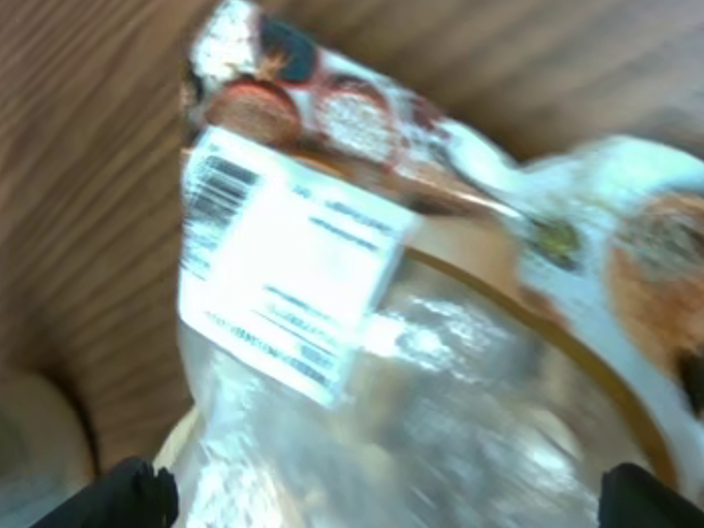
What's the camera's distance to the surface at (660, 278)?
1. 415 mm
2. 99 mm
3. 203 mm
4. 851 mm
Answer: 2
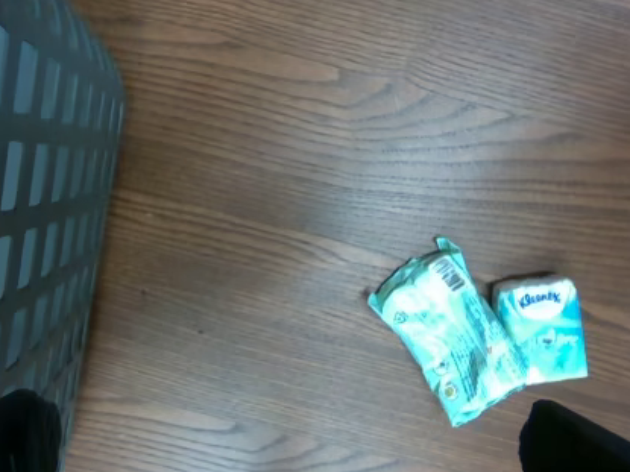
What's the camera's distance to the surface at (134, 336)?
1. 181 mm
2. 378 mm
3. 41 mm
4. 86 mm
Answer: 2
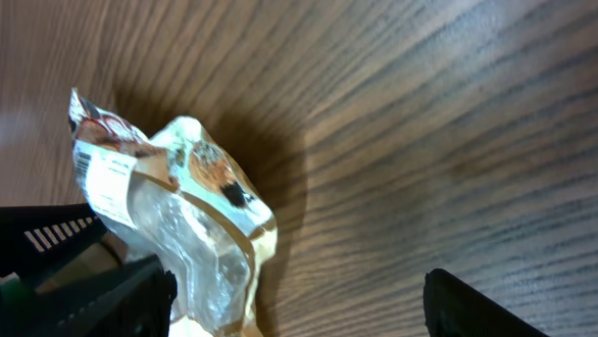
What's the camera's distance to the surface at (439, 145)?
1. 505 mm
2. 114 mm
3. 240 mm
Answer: 2
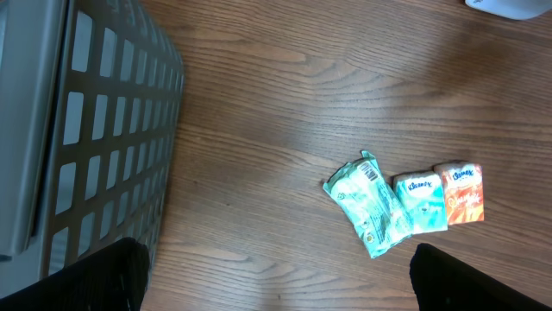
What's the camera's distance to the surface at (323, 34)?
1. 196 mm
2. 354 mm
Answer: 2
